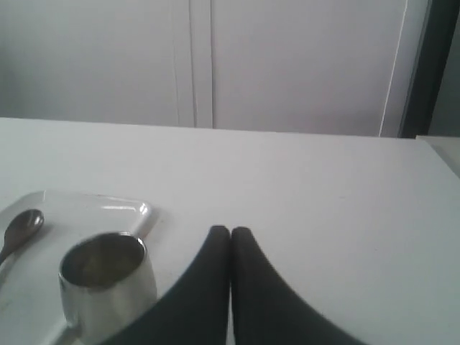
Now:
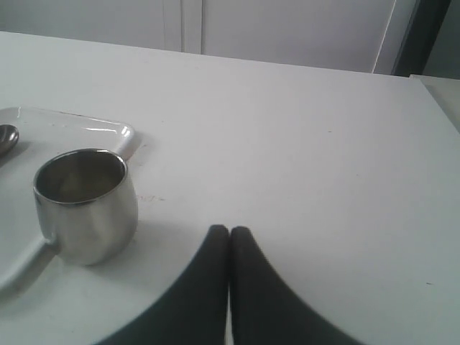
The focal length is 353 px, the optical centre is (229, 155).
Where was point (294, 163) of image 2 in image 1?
[307, 232]
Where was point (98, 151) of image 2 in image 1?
[120, 234]
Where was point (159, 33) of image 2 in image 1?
[173, 110]
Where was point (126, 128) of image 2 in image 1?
[144, 205]
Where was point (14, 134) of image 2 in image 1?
[39, 218]
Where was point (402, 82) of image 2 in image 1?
[408, 144]
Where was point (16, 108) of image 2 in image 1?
[41, 192]
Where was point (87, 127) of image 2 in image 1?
[107, 206]
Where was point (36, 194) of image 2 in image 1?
[61, 280]
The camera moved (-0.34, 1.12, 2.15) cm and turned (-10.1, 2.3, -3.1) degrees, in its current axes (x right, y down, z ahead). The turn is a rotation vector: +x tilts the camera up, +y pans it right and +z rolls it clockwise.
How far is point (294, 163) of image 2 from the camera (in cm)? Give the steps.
Match in image 1: (307, 232)
Lens distortion: small
Corrected for the turn = (307, 232) rotated by (10.1, -2.3, 3.1) degrees = (288, 172)
Parallax in y = 172 - 163 = 9 px, too small to triangulate
Estimated depth ≈ 43.0 cm
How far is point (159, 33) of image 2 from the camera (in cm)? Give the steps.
Match in image 1: (173, 110)
Lens distortion: small
Corrected for the turn = (173, 110) rotated by (10.1, -2.3, 3.1) degrees = (160, 40)
Parallax in y = 40 - 33 = 7 px, too small to triangulate
Estimated depth ≈ 92.8 cm
